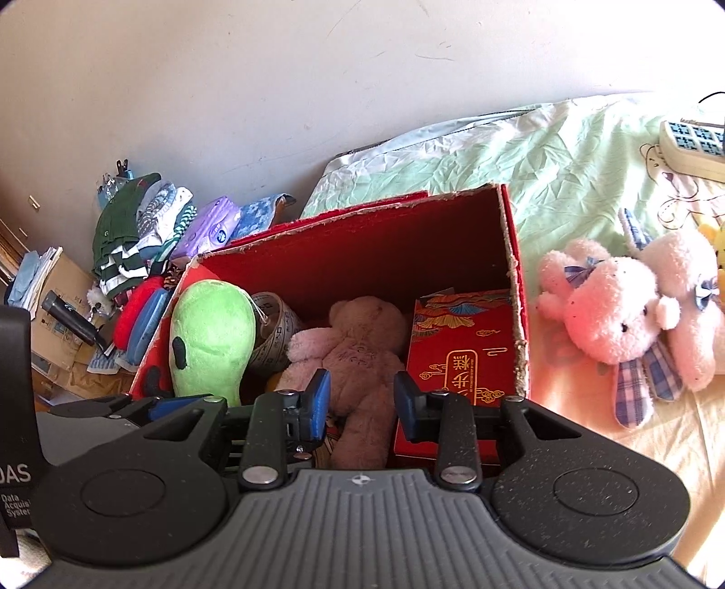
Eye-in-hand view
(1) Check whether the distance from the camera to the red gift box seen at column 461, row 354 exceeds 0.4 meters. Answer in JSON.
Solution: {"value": false}
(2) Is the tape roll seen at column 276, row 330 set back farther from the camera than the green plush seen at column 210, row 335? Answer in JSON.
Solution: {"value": true}
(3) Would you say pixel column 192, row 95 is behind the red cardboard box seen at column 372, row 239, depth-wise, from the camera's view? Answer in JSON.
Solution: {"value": true}
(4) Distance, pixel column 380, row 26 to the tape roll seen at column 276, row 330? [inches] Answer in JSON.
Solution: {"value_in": 19.6}
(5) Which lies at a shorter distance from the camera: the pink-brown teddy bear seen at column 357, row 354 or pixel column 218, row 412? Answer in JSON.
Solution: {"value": "pixel column 218, row 412"}
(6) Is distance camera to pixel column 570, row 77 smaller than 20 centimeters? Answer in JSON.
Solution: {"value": false}
